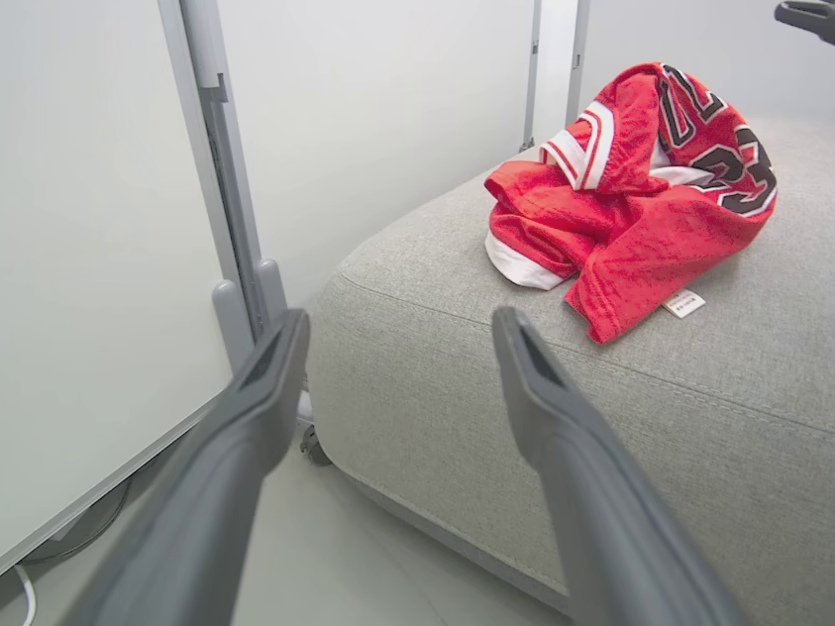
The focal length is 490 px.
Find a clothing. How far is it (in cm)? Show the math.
Position in the image: (632, 213)
Endpoints: (520, 285), (741, 116)
Apparent size = sqrt((741 - 520)^2 + (285 - 116)^2) = 278 px
True size: about 21.3 cm
Distance from the camera = focal length * true size / apparent size = 490 * 21.3 / 278 = 37.5 cm
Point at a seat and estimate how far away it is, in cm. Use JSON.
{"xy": [771, 390], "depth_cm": 28.9}
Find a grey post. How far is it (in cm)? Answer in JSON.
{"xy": [216, 145], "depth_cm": 62.1}
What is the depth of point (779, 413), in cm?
28.1
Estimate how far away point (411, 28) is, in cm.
89.0
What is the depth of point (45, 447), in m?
0.511
